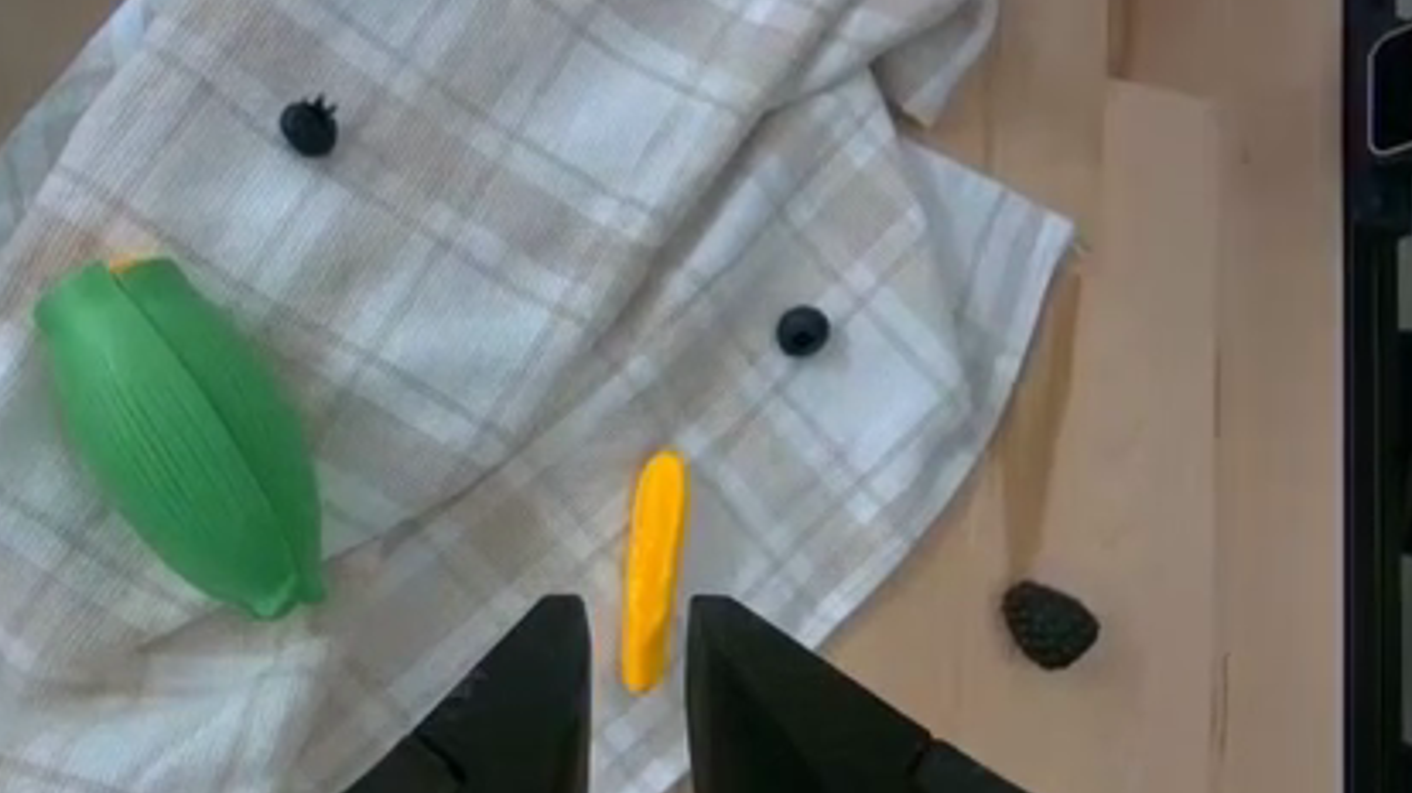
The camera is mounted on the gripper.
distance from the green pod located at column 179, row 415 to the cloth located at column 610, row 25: 172 mm
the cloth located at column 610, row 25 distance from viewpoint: 321 mm
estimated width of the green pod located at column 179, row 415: 45 mm
